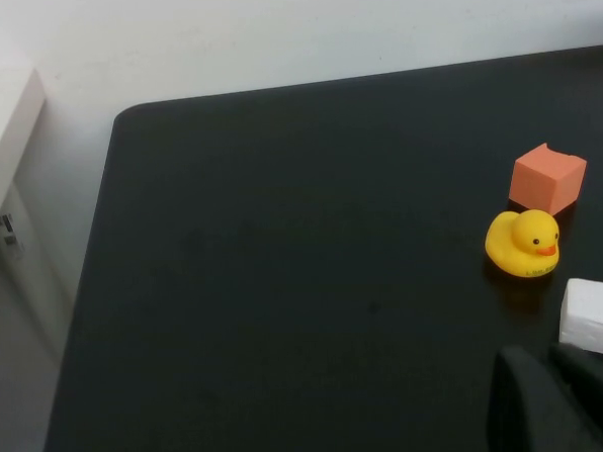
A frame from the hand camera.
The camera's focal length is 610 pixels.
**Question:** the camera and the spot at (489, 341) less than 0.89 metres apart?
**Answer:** Yes.

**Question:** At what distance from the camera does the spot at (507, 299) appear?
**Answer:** About 0.41 metres.

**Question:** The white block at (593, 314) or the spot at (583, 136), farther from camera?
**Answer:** The spot at (583, 136).

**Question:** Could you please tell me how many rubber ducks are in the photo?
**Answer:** One rubber duck

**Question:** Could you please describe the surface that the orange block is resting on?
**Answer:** A flat black surface

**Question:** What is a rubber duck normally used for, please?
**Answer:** It is normally used as a floating toy at bath time.

